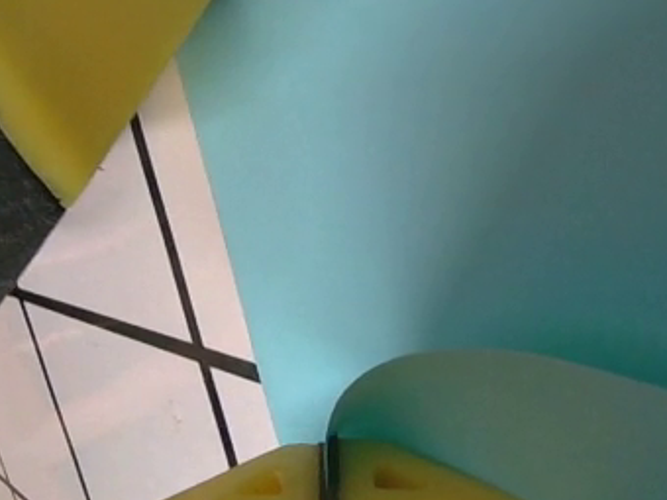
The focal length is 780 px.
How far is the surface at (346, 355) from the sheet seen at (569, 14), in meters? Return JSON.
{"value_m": 0.06}
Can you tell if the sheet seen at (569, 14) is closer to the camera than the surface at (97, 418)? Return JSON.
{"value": true}
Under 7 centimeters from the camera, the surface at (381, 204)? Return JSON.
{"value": false}
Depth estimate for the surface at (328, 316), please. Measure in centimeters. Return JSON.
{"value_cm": 11}
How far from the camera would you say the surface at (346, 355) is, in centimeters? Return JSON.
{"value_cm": 11}
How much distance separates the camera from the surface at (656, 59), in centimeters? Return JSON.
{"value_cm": 6}
